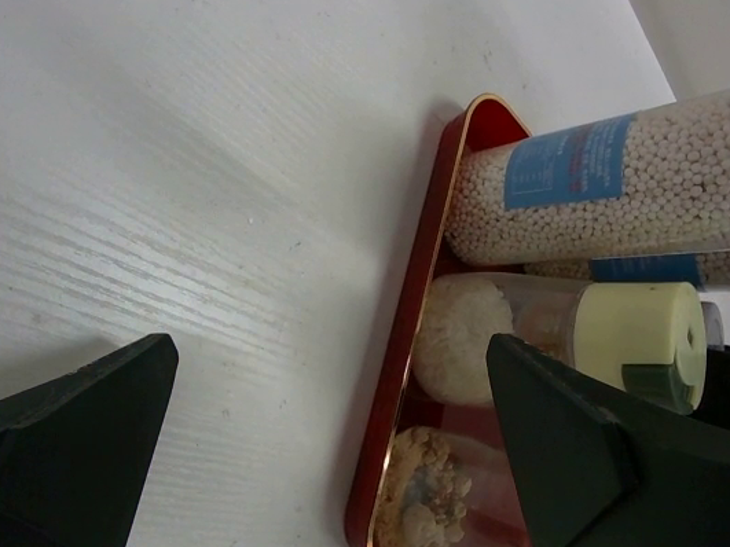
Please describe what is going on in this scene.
Two dark gripper fingers reach in over a pale, wood-grained surface. On the right, a red tray with a gold-coloured rim holds several clear containers, including one full of small whitish beads and another with a pale yellow cap.
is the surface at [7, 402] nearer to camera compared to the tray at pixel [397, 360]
yes
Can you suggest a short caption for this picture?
Containers in a tray beside a gripper
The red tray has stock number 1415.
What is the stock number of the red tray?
1415
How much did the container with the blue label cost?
The photo doesn't show its price.
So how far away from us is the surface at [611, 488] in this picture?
approx. 3.0 inches
